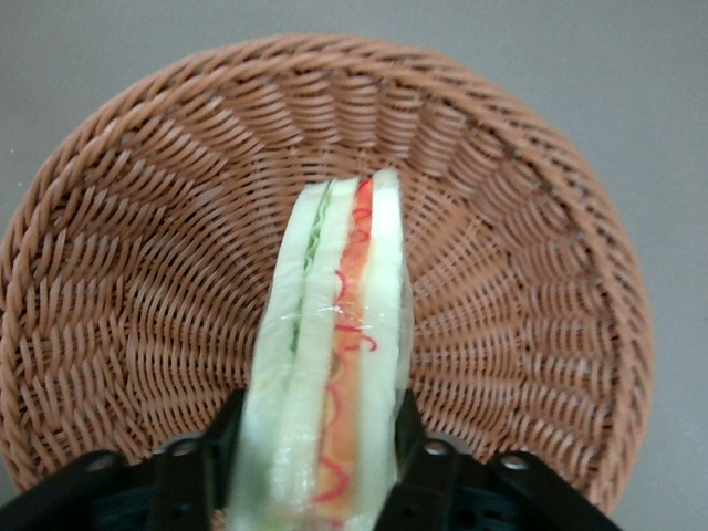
Input: Would you say the sandwich at 332,365 lies more than 6 centimetres from where the camera is? (yes/no)
Output: yes
Input: i need the depth for the point at 364,456
(in centimetres) Digits only.
Output: 13.8
Input: camera to the point at 666,300 distance pls
(in centimetres) Digits only.
Output: 24.2
